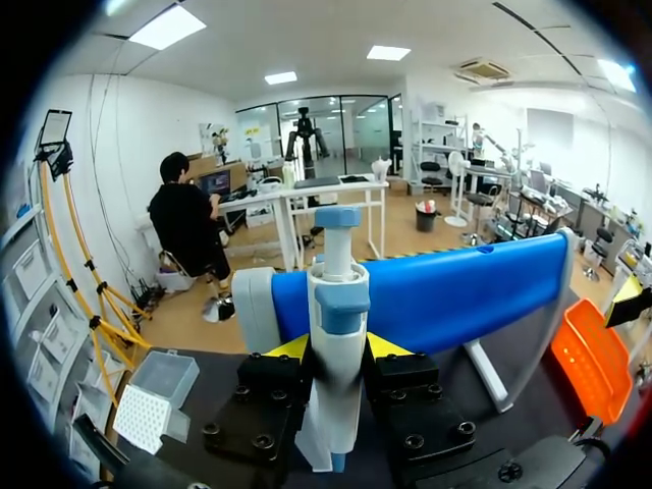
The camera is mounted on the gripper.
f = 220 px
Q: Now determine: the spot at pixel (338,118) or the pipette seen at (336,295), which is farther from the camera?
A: The spot at pixel (338,118)
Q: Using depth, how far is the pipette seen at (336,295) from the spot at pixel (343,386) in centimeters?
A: About 4.9 centimeters
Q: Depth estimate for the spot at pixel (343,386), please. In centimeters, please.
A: About 8.9 centimeters
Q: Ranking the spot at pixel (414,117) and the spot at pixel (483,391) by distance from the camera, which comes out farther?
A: The spot at pixel (414,117)
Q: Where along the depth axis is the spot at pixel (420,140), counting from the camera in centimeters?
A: About 351.8 centimeters
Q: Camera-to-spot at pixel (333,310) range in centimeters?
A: About 7.6 centimeters
